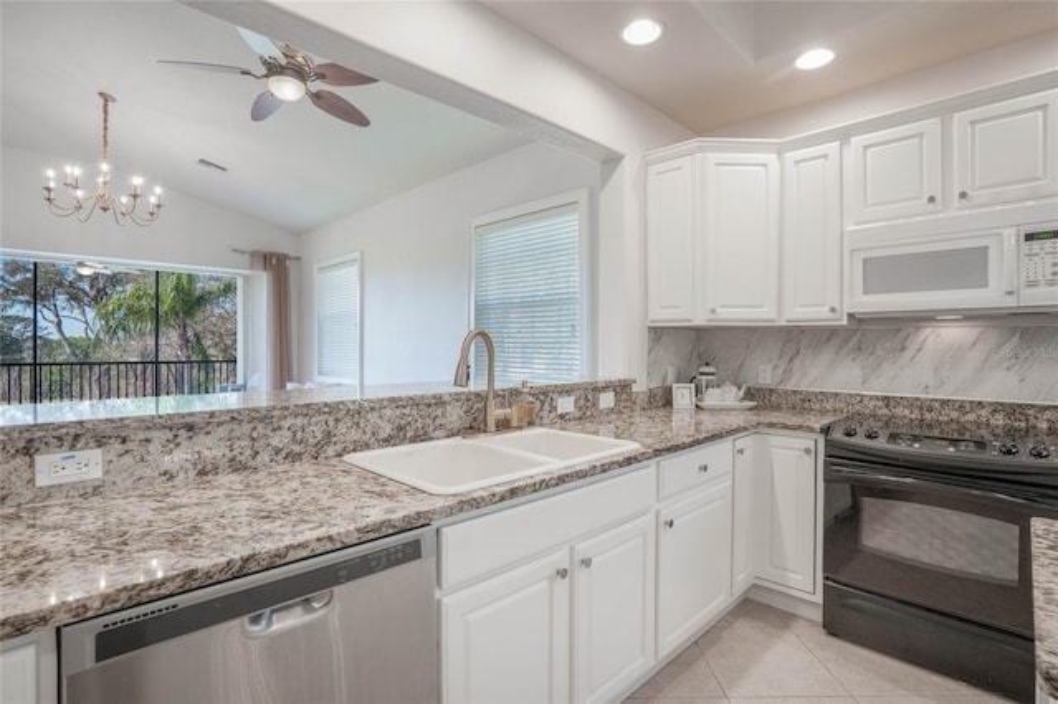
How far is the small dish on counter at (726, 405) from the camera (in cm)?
288.1
